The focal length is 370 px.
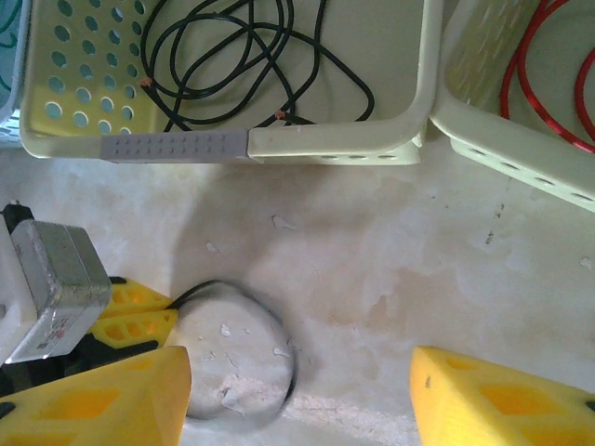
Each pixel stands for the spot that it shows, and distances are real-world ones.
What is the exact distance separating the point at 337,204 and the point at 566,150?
0.398 ft

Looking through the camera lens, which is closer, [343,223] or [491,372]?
[491,372]

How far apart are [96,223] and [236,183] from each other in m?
0.128

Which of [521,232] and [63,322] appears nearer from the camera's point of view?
[63,322]

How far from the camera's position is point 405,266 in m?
0.192

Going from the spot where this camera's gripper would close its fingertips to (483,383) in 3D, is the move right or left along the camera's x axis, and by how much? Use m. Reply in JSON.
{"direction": "right", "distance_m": 0.036}

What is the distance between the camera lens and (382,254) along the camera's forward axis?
7.75 inches

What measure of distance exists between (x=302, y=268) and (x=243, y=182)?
0.067 metres

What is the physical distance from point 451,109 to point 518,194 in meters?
0.089

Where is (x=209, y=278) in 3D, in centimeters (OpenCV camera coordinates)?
(-5.7, 3.3, 23.7)

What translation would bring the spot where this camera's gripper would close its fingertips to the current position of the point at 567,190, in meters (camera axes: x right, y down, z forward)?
(0.076, -0.046, 0.009)

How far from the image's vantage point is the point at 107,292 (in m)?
0.149

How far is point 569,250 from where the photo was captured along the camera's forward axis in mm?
165

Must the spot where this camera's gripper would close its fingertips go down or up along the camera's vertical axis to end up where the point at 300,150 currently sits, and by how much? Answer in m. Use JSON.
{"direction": "up", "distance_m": 0.062}

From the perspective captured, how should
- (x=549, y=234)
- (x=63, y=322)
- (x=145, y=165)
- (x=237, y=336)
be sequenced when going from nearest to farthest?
1. (x=63, y=322)
2. (x=549, y=234)
3. (x=237, y=336)
4. (x=145, y=165)

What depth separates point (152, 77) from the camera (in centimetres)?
24.7

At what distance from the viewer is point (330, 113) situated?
8.27 inches

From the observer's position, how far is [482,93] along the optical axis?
0.177 m

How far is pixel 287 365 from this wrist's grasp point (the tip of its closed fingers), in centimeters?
12.8

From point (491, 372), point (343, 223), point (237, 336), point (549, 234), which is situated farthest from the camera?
point (237, 336)

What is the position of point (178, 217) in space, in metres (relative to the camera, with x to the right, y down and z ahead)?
(-0.081, -0.006, 0.251)

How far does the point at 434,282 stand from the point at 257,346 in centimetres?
10.9

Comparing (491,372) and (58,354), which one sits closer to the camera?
(491,372)

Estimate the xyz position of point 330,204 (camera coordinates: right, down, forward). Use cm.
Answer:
(1.9, -1.3, 21.0)

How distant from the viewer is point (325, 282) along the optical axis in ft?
0.681

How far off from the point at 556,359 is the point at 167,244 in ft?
0.756

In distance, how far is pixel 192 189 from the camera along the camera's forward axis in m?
0.248
